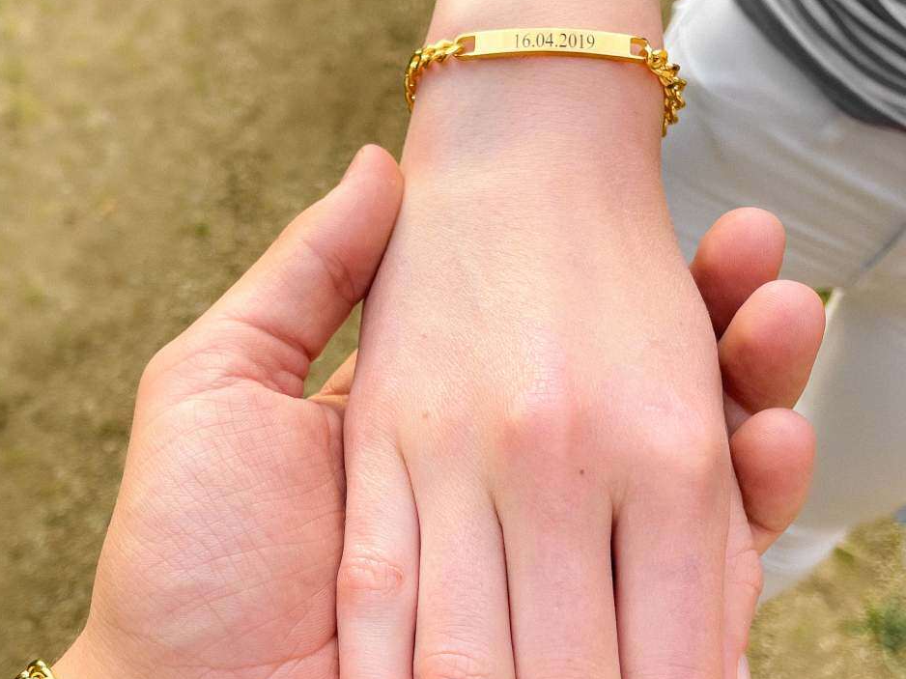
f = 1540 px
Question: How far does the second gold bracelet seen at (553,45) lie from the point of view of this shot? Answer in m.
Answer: Depth: 0.302 meters.

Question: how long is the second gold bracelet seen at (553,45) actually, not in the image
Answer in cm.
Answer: It's 5.2 centimeters long.

